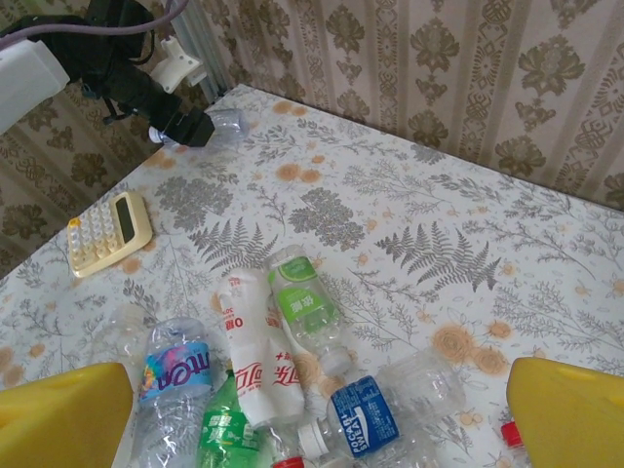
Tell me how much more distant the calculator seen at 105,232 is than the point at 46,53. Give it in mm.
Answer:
194
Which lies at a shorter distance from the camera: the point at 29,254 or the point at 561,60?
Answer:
point at 561,60
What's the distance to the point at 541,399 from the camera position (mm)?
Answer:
82
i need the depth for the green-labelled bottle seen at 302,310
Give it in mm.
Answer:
424
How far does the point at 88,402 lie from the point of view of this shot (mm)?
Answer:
77
